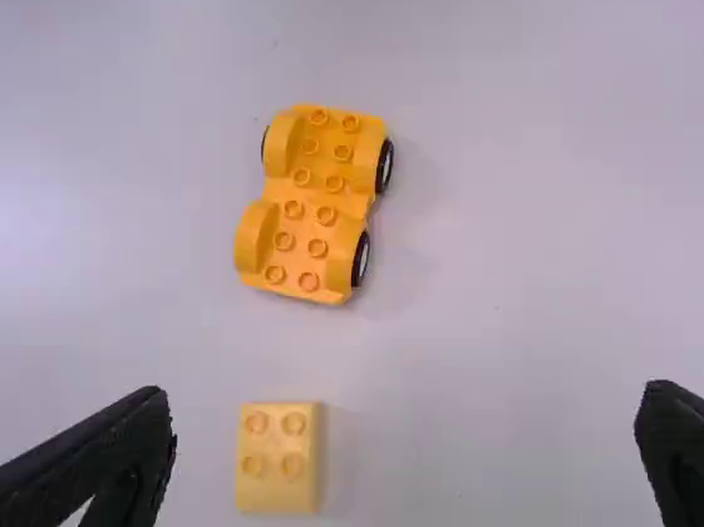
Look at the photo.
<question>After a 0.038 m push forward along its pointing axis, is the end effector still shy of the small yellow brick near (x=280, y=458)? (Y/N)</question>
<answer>Y.</answer>
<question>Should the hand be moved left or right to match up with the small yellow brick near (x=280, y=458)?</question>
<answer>left</answer>
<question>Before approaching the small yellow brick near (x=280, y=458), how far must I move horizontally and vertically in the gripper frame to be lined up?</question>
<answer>Left 0.052 m, down 0.101 m.</answer>
